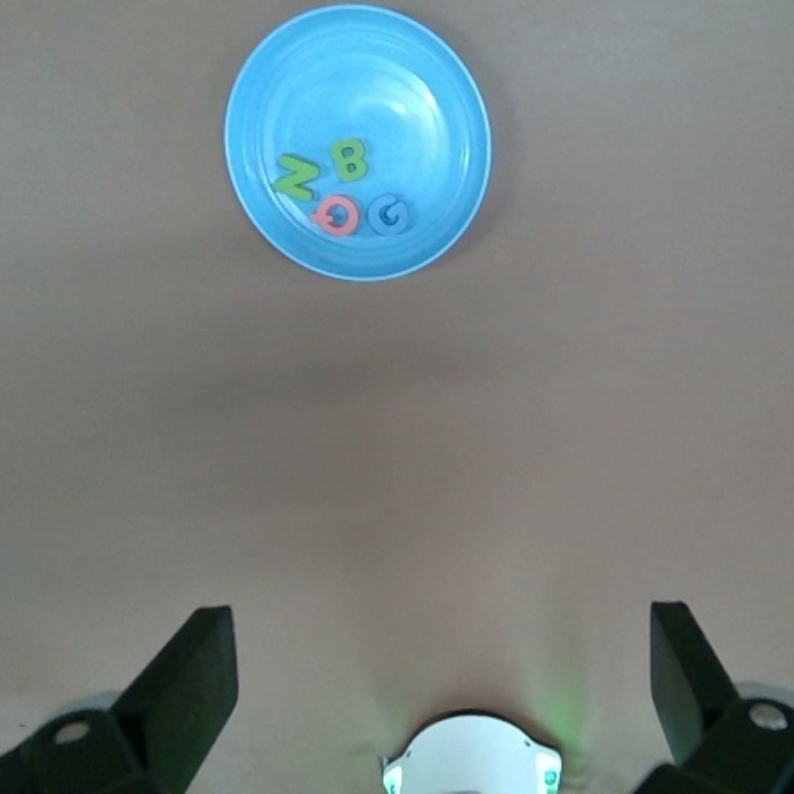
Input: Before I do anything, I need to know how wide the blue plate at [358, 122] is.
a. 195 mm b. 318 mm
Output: a.
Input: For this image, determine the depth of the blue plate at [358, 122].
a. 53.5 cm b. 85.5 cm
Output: a.
